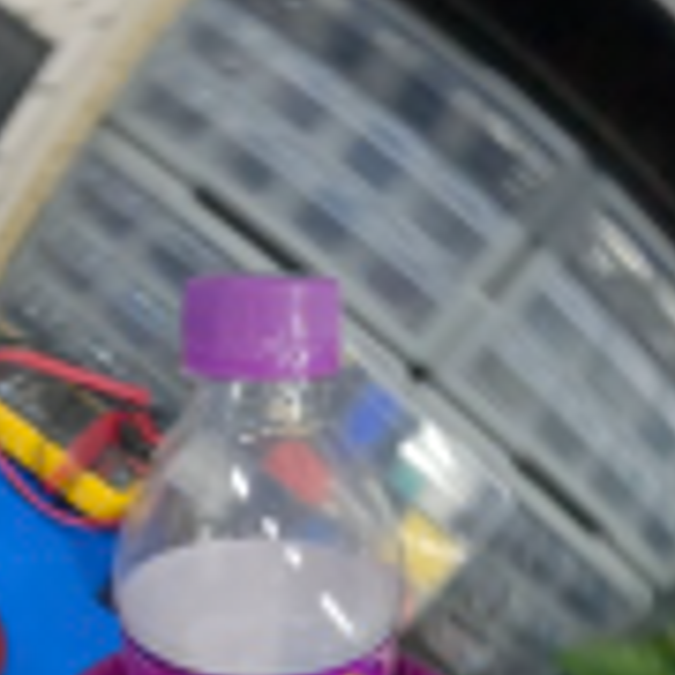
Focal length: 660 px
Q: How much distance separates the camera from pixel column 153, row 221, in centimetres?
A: 42.4 cm
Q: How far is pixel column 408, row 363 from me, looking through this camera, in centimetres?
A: 43.6 cm
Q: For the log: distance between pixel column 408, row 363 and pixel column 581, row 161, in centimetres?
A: 17.7 cm
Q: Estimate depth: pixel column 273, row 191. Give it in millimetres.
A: 417 mm
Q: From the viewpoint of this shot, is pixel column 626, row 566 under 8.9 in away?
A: no
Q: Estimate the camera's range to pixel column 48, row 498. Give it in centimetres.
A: 36.3 cm
